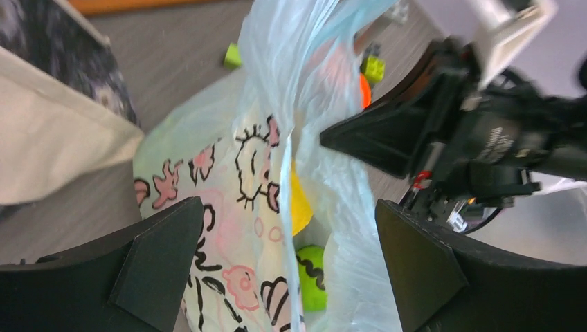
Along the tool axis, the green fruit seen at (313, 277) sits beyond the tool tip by 48 millimeters.
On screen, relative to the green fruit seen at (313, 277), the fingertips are higher.
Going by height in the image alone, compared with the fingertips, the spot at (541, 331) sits lower.
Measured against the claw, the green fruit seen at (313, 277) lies right.
